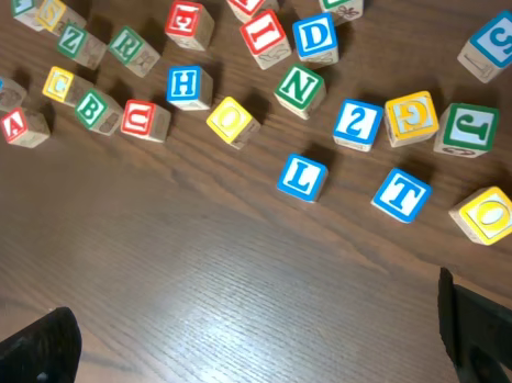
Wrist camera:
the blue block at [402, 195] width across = 0.031 m
